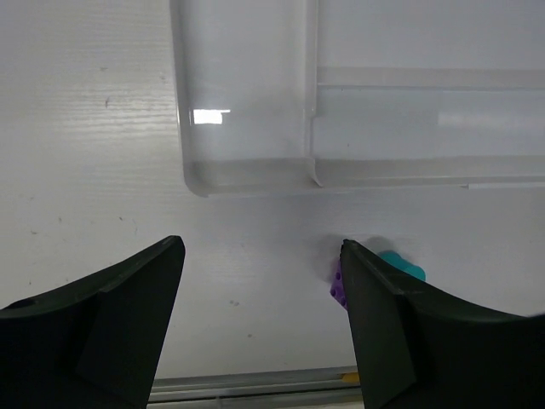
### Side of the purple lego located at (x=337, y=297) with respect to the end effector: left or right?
right

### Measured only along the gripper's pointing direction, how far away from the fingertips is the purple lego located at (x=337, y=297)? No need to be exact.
About 0.05m along the axis.

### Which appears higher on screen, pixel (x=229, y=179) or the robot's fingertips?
Pixel (x=229, y=179) is higher in the image.

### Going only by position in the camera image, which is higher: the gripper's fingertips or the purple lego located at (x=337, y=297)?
In the camera image, the gripper's fingertips appear higher than the purple lego located at (x=337, y=297).

